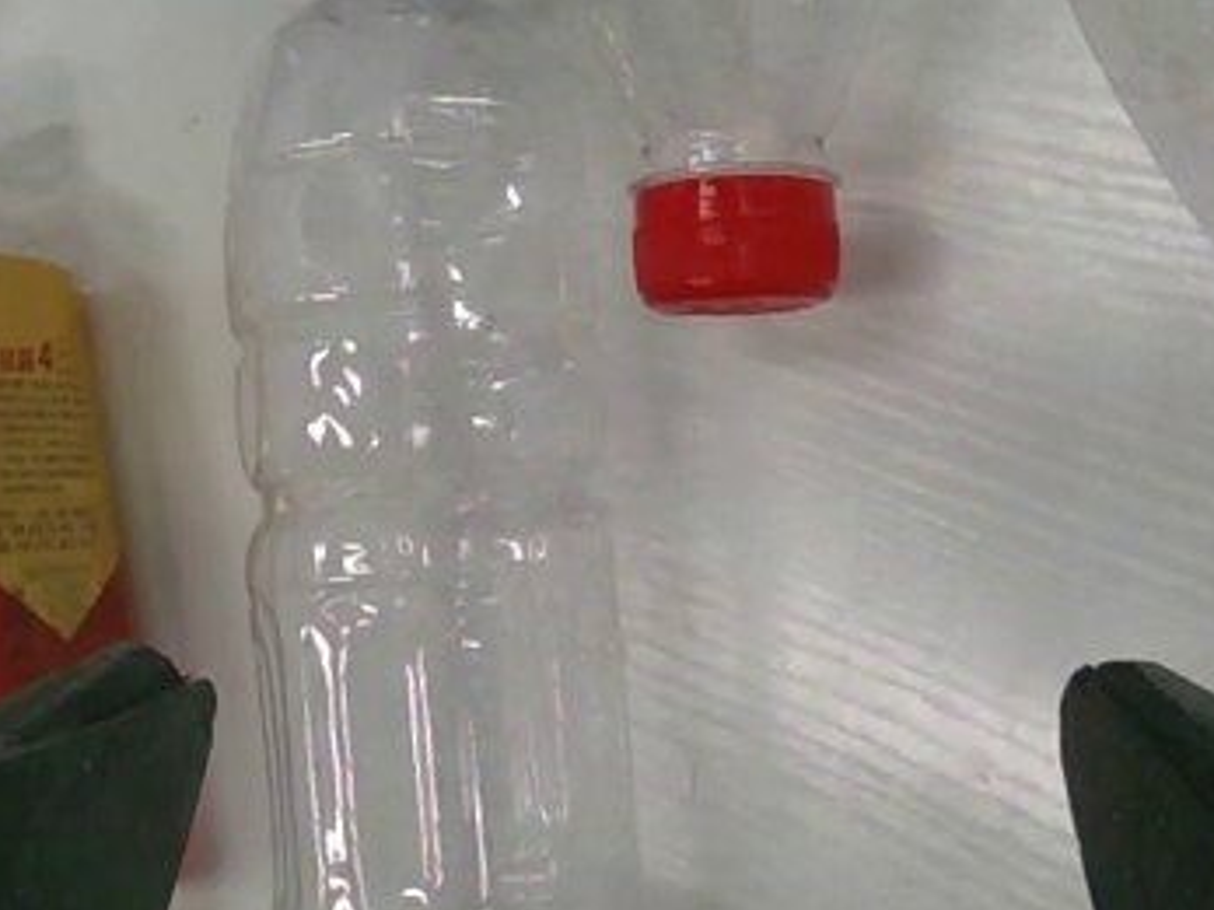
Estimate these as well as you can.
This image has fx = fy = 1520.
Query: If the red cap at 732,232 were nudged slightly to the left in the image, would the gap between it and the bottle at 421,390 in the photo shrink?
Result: Yes
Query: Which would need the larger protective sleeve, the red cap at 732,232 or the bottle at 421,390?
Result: The bottle
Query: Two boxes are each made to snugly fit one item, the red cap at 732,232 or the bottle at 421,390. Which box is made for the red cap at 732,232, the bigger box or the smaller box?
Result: The smaller box
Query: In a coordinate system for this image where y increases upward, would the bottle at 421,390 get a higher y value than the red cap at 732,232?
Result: No
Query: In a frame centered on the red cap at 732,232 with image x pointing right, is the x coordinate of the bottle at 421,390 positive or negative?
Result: Negative
